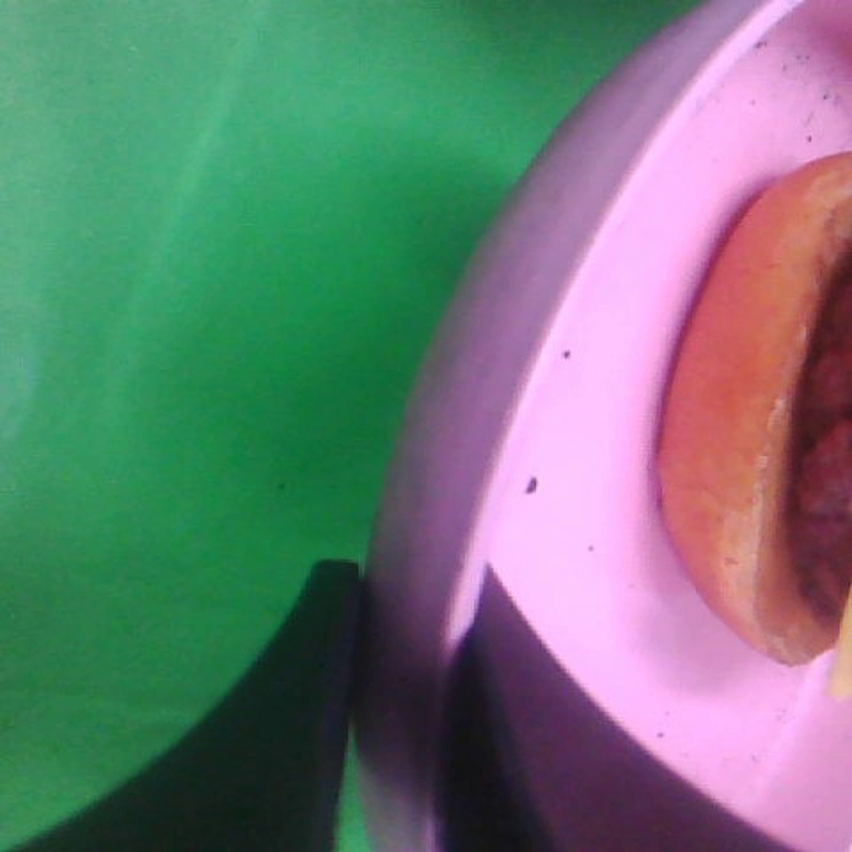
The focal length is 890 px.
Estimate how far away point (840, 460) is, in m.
0.15
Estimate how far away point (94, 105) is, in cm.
20.2
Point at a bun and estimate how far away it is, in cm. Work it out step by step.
Position in the image: (730, 398)
Opposite edges: (729, 623), (826, 158)
Apparent span = sqrt((826 - 729)^2 + (623 - 158)^2) = 475 px
True span ≈ 8.4 cm
Depth = focal length * true span / apparent span = 890 * 8.4 / 475 = 15.7 cm
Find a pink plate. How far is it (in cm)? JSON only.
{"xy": [604, 213], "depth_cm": 9.1}
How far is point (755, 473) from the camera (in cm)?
15.0
